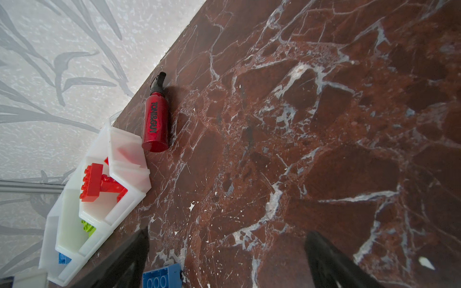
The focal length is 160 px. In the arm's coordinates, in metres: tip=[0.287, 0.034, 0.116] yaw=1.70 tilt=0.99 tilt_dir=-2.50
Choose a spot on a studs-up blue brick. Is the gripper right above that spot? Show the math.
Studs-up blue brick: pixel (164, 277)
Where the gripper would land: (282, 224)
Gap right in the image ≈ -0.166 m
Gap up in the image ≈ -0.070 m
Image right, in the arm's axes = (cos(yaw), sin(yaw)) = (cos(1.70), sin(1.70)) = (-0.129, 0.992)
Image up, in the arm's axes = (-sin(yaw), cos(yaw)) = (-0.992, -0.129)
Move = gap right × image right + gap up × image up = -0.166 × (-0.129, 0.992) + (-0.070) × (-0.992, -0.129) = (0.091, -0.156) m
New position = tip + move = (0.287, 0.034) + (0.091, -0.156) = (0.378, -0.122) m
Length of the move = √(0.091² + (-0.156)²) = 0.181 m
Lined up (within 0.02 m)? 0.181 ≥ 0.02, so no
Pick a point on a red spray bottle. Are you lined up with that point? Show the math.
Red spray bottle: pixel (156, 115)
Where the gripper would land: (282, 224)
Gap right in the image ≈ -0.207 m
Gap up in the image ≈ 0.175 m
Image right, in the arm's axes = (cos(yaw), sin(yaw)) = (cos(1.70), sin(1.70)) = (-0.129, 0.992)
Image up, in the arm's axes = (-sin(yaw), cos(yaw)) = (-0.992, -0.129)
Move = gap right × image right + gap up × image up = -0.207 × (-0.129, 0.992) + 0.175 × (-0.992, -0.129) = (-0.147, -0.228) m
New position = tip + move = (0.287, 0.034) + (-0.147, -0.228) = (0.140, -0.194) m
Length of the move = √((-0.147)² + (-0.228)²) = 0.271 m
Lined up (within 0.02 m)? 0.271 ≥ 0.02, so no
